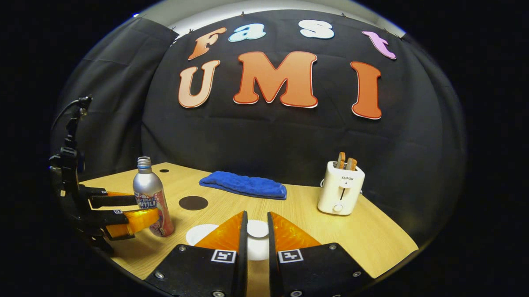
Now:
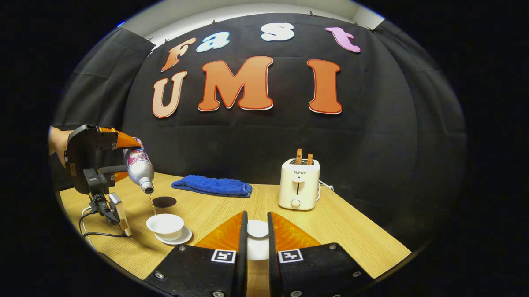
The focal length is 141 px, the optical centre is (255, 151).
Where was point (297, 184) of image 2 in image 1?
[343, 189]
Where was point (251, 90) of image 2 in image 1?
[295, 86]
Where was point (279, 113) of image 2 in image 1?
[321, 113]
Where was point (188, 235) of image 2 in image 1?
hidden
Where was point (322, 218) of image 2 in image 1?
[359, 224]
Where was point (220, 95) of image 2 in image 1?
[259, 88]
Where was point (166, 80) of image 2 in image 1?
[195, 68]
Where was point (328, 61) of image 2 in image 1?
[370, 65]
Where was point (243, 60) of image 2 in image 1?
[284, 54]
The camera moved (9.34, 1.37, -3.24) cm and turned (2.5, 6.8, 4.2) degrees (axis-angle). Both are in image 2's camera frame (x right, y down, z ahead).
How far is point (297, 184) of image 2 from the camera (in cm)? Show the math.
Same point in image 1: (343, 189)
Lens distortion: too large to triangulate
Estimated depth ≈ 37.8 cm
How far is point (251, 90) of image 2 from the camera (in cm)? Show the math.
Same point in image 1: (295, 86)
Lens distortion: too large to triangulate
Estimated depth ≈ 56.2 cm
